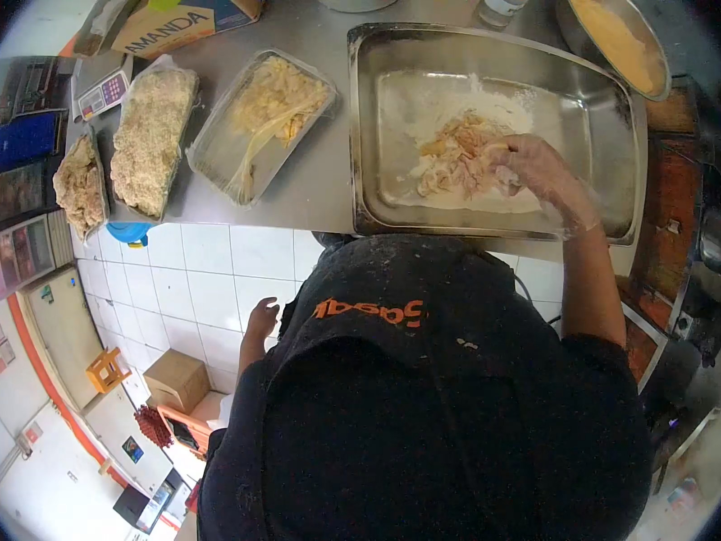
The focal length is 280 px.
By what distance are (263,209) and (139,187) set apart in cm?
36.2

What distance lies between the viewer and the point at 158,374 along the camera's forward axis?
1.533m

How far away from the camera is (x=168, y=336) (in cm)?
189.5

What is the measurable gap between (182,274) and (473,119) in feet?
6.253

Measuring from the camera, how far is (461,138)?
422 millimetres

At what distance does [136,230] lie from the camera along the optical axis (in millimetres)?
777

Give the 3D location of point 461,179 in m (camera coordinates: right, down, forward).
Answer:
(0.178, -0.161, 0.451)

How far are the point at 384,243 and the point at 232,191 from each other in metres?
0.353

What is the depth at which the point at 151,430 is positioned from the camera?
5.076 ft

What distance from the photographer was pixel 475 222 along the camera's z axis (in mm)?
503

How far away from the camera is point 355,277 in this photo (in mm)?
308

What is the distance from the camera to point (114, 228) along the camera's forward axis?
0.805 meters

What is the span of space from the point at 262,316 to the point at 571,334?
0.618 metres

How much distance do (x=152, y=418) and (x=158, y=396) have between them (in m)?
0.316

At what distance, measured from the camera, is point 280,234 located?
1406mm

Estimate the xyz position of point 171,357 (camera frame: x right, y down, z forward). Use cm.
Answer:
(-139.7, 63.2, 162.8)

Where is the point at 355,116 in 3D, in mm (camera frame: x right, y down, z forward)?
(-7, -216, 349)
